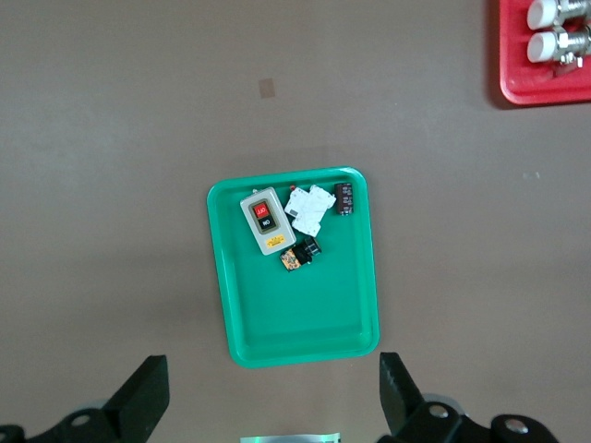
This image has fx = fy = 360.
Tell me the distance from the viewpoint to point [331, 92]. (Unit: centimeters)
roughly 59.2 cm

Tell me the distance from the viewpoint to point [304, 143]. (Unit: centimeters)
roughly 60.3 cm

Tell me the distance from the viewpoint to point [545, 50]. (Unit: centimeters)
roughly 55.5 cm

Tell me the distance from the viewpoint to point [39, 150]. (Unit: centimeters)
roughly 60.0 cm

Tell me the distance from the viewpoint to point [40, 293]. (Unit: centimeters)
roughly 63.6 cm

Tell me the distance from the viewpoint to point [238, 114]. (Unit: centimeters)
roughly 59.5 cm

